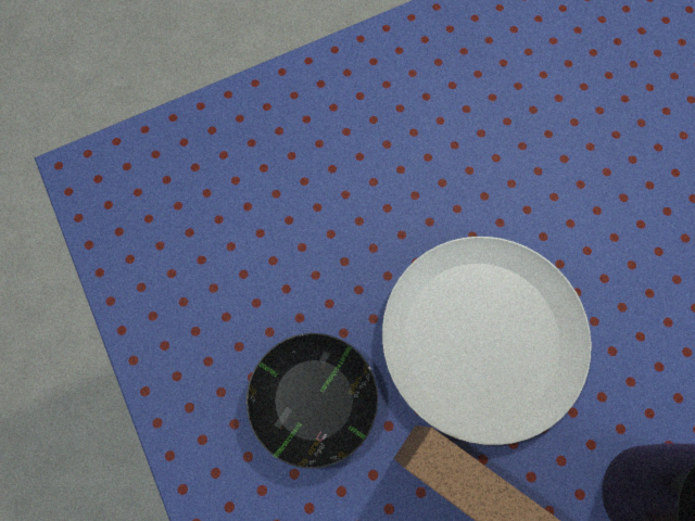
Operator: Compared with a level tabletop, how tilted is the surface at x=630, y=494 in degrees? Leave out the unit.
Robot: 88
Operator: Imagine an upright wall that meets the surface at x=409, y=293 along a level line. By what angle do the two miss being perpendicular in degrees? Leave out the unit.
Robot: 37
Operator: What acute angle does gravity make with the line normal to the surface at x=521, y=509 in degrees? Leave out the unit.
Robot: 0
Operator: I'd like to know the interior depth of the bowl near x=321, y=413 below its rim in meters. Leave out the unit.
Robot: 0.03
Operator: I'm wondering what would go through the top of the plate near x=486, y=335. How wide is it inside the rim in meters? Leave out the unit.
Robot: 0.17
